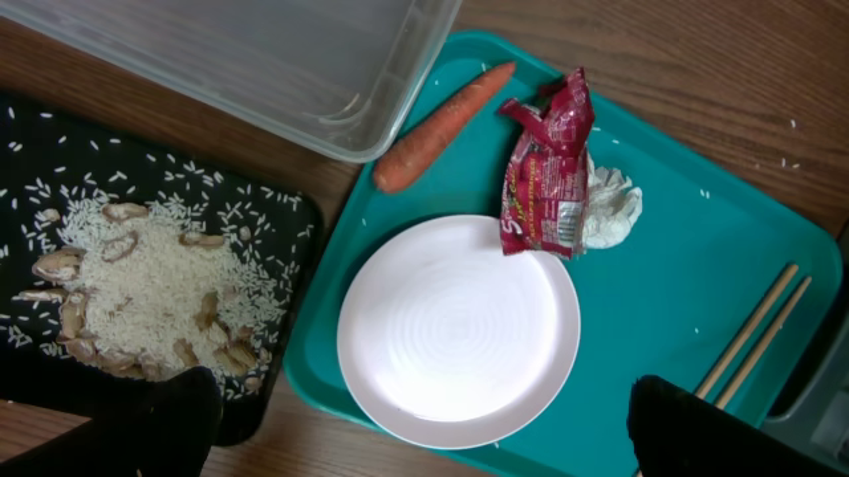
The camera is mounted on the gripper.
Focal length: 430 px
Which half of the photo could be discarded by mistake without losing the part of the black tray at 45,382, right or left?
right
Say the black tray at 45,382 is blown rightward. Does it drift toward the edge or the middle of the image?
the middle
